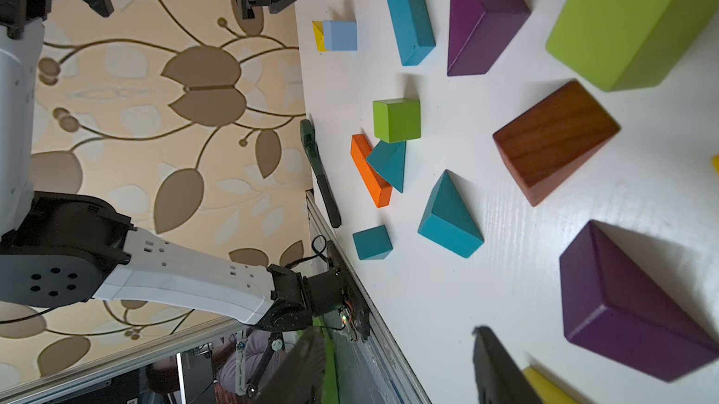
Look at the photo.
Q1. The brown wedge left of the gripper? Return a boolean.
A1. false

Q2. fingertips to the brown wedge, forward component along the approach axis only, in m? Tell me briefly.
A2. The brown wedge: 0.059 m.

